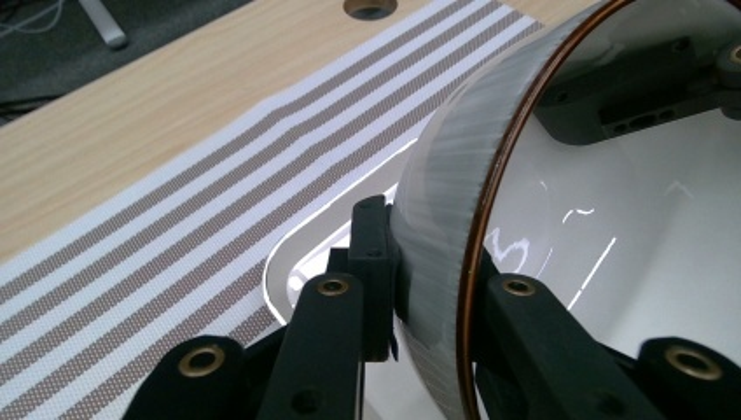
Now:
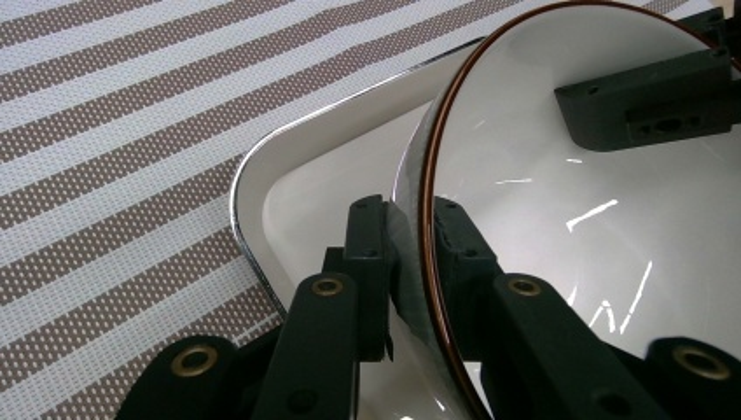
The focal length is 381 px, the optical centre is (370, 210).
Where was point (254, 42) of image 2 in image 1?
[266, 180]
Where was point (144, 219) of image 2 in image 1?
[211, 311]
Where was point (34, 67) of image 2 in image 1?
[140, 229]
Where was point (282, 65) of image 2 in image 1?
[286, 191]
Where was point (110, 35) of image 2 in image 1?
[180, 198]
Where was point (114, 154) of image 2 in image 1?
[189, 273]
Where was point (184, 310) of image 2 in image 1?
hidden
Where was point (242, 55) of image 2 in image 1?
[259, 190]
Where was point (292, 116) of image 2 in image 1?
[296, 223]
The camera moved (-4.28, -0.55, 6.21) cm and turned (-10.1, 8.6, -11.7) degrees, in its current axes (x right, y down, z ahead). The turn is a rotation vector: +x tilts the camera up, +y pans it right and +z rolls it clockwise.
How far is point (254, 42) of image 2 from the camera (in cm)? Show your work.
In image 1: (266, 180)
Lens distortion: small
Without the rotation = (266, 180) rotated by (10.1, -8.6, 11.7) degrees = (213, 79)
Shift in x = 213 - 254 = -41 px
Pixels from centre = 213 - 370 = -157 px
Depth = (focal length * move right - pixels from centre * move ahead) / shift = (381 * (-4.28) - (-157) * 6.21) / (-41) = (-1630.68 - (-974.97)) / (-41) = -655.71 / (-41) = 16.0 cm
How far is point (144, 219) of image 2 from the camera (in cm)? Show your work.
In image 1: (211, 311)
Lens distortion: small
Without the rotation = (211, 311) rotated by (10.1, -8.6, 11.7) degrees = (132, 205)
Shift in y = 205 - 219 = -14 px
Pixels from centre = 205 - 210 = -5 px
Depth = (focal length * move down - pixels from centre * move ahead) / shift = (381 * (-0.55) - (-5) * 6.21) / (-14) = (-209.55 - (-31.05)) / (-14) = -178.5 / (-14) = 12.8 cm
